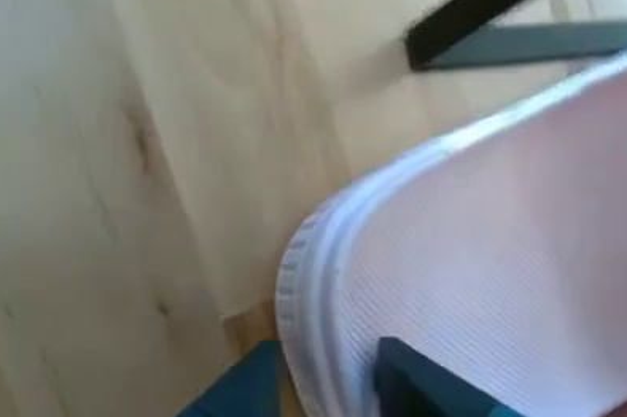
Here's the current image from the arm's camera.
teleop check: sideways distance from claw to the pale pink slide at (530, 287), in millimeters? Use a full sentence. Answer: Laterally, the pale pink slide at (530, 287) lies away from the gripper tips by 52 millimeters right.
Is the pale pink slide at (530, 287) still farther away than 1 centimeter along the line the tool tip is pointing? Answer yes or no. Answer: yes
